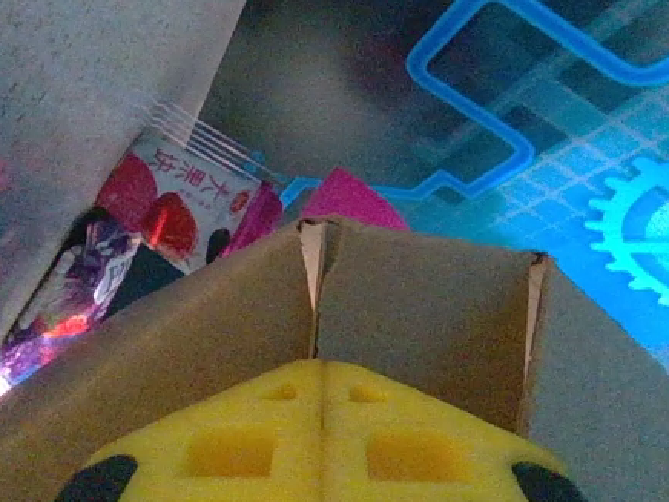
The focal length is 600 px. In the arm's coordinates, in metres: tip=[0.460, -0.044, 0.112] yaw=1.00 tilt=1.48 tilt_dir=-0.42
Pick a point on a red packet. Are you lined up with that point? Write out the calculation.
Red packet: pixel (180, 206)
Spot straight below the gripper: left of the image
Offset right in the image: about -0.119 m (measured parallel to the ground, though from here the point appears right of the landing spot)
Offset up in the image: about -0.308 m
Image right, in the arm's axes = (cos(yaw), sin(yaw)) = (cos(1.00), sin(1.00)) = (0.540, 0.841)
Image up, in the arm's axes = (-sin(yaw), cos(yaw)) = (-0.841, 0.540)
Move = offset right * image right + offset up * image up = -0.119 * (0.540, 0.841) + (-0.308) * (-0.841, 0.540) = (0.195, -0.266) m
Target = tip + move = (0.460, -0.044) + (0.195, -0.266) = (0.655, -0.310) m
Length of the move = sqrt(0.195^2 + (-0.266)^2) = 0.330 m
Lined up (within 0.02 m)? 0.330 >= 0.02, so no
